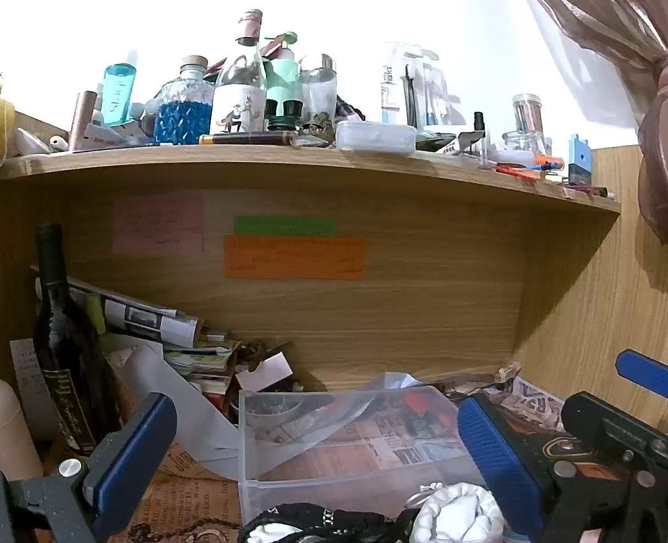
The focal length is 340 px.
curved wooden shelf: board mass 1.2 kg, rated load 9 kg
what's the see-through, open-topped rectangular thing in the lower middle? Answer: a clear plastic container
Not the pixel distance, the real one: how far is the dark wine bottle at (64, 363) from the white drawstring pouch at (458, 522)? Answer: The white drawstring pouch at (458, 522) lies at a distance from the dark wine bottle at (64, 363) of about 367 mm.
Camera-to-white drawstring pouch at (458, 522) range? Answer: The distance from the camera to the white drawstring pouch at (458, 522) is 200 mm.
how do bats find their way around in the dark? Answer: many bats use echolocation, making high-pitched calls and listening for the echoes.
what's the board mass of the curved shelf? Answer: the shelf's board mass is given as 1.2 kg.
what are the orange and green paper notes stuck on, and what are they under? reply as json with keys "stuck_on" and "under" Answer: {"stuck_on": "wooden back panel", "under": "curved shelf"}
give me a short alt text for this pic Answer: a cluttered wooden desk nook with bottles along the shelf above and papers and containers below.
Find the difference in distance from the camera, the spot at (49, 192) versus the dark wine bottle at (64, 363). Answer: The extra depth of the spot at (49, 192) over the dark wine bottle at (64, 363) is 106 mm.
